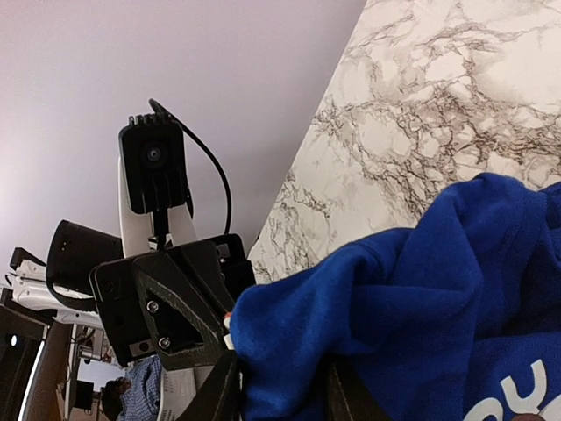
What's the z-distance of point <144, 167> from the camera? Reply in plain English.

About 153 millimetres.

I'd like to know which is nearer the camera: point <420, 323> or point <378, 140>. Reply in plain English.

Looks like point <420, 323>.

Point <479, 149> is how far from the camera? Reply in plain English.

That's 220 millimetres.

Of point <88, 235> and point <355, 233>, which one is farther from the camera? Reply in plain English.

Point <355, 233>.

